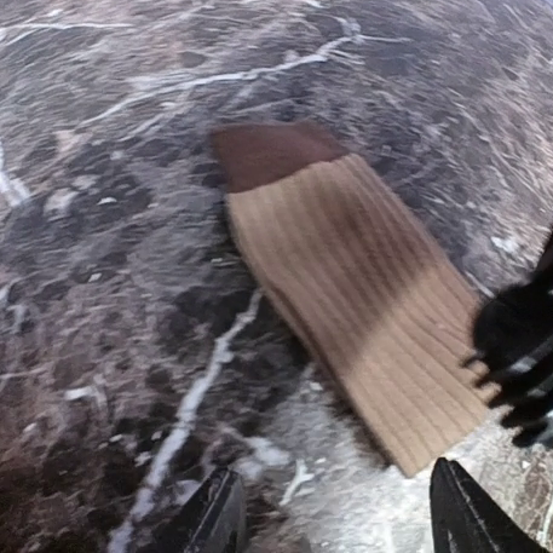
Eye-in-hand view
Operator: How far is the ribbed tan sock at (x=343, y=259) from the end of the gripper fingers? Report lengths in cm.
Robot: About 9.6 cm
